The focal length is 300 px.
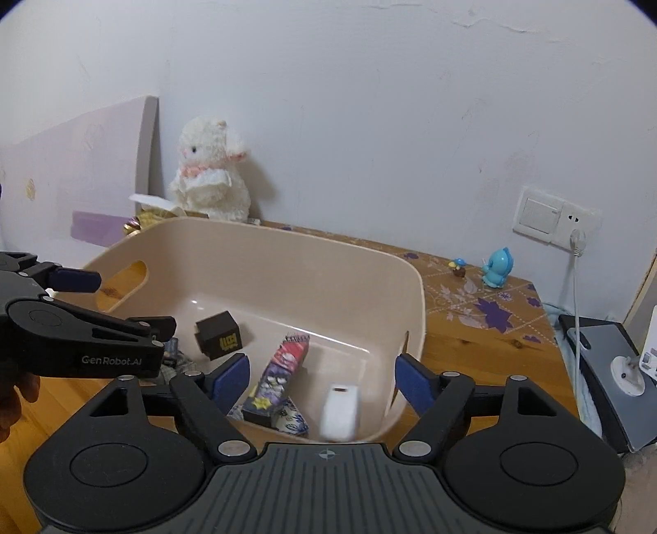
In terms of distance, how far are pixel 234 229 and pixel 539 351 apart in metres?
0.430

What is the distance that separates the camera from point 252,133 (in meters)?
0.550

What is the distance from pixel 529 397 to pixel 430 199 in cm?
50.0

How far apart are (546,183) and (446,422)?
565 millimetres

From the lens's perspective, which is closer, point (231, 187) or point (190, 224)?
point (190, 224)

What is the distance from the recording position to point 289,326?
1.152ft

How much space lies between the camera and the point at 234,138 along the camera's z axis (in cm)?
48.3

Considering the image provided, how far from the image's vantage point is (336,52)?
0.432 m

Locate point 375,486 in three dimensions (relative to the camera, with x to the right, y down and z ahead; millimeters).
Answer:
(9, 36, 46)

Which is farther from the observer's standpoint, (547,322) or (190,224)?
(547,322)

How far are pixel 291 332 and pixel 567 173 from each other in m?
0.554

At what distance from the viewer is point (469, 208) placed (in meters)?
0.499

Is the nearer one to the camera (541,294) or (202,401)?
(202,401)

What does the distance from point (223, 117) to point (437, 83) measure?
0.431 meters

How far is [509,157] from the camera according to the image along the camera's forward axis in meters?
0.433

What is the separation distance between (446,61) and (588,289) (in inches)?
21.13

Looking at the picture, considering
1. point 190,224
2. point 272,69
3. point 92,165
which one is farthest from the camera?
point 92,165

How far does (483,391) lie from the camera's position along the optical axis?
8.1 cm

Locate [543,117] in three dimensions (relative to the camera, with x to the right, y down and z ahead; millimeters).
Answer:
(387, -299, 375)

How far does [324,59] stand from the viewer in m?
0.445

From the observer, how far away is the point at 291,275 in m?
0.323

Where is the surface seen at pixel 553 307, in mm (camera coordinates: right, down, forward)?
(480, 46, 510)

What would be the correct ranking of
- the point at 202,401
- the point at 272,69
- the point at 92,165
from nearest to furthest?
the point at 202,401
the point at 272,69
the point at 92,165
